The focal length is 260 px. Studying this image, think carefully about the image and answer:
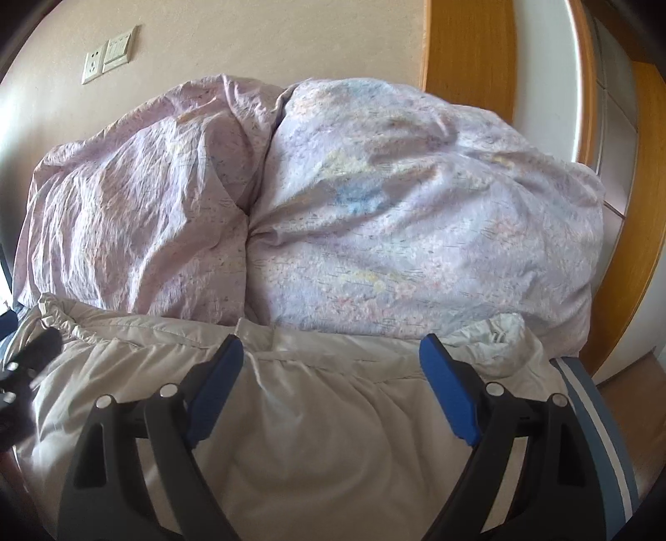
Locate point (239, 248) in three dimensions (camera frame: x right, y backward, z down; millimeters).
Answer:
(-103, -274, -27)

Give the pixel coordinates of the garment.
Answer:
(325, 436)

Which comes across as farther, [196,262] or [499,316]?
[196,262]

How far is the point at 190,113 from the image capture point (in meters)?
0.224

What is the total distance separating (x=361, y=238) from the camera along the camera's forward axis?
10.61 inches

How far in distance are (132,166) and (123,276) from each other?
0.445 feet

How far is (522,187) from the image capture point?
0.215 meters

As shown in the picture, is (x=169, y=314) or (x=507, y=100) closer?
(x=169, y=314)

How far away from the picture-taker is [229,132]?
23.8cm

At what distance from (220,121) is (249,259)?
0.165m

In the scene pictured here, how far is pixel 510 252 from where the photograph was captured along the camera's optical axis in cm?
22.2

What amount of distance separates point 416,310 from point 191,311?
0.229 metres

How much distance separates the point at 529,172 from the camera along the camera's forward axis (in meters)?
0.218

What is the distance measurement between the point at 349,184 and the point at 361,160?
26 millimetres

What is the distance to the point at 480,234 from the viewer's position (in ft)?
0.741

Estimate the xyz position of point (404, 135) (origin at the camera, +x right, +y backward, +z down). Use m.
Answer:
(0.072, -0.220, -0.134)

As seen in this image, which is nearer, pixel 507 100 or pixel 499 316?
pixel 499 316

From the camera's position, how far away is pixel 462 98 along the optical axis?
0.271 metres
